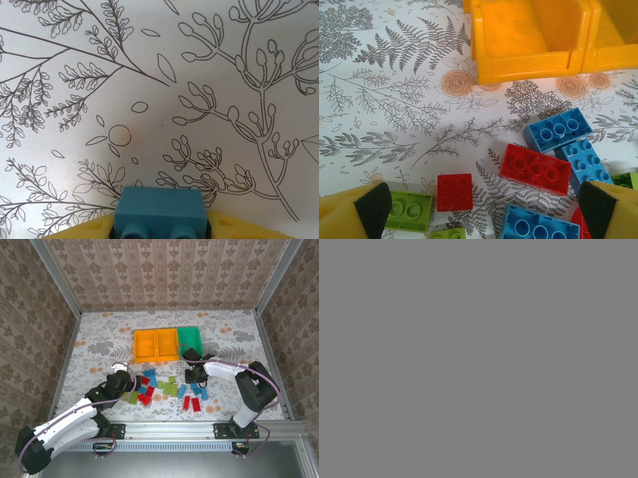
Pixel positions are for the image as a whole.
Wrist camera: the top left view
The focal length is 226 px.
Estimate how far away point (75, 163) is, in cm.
9.3
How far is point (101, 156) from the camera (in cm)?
9.1
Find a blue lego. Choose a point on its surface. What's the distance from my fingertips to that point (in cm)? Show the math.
Where the fingertips would meet: pixel (159, 223), depth: about 9.3 cm
Blue lego: pixel (160, 214), depth: about 7.5 cm
Forward = object depth - fingertip depth = 7.5 - 9.3 = -1.8 cm
Right of the fingertips: about 0.0 cm
Down from the fingertips: about -1.0 cm
Distance = sqrt(forward^2 + right^2 + down^2) = sqrt((-1.8)^2 + 0.0^2 + (-1.0)^2) = 2.1 cm
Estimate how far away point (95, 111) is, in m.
0.09
